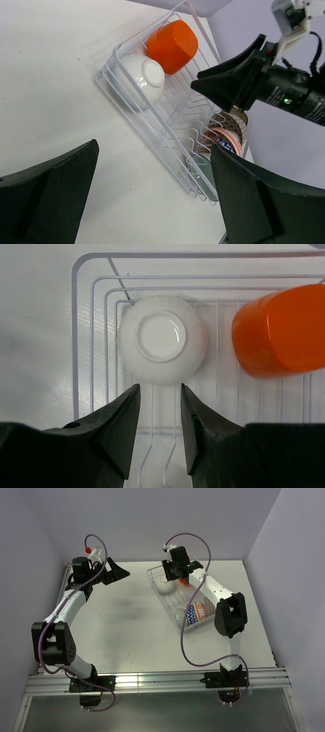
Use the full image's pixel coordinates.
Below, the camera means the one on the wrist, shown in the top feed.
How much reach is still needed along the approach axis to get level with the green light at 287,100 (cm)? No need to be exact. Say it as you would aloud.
Twelve centimetres

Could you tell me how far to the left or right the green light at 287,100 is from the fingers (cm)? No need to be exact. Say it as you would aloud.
Eighteen centimetres to the right

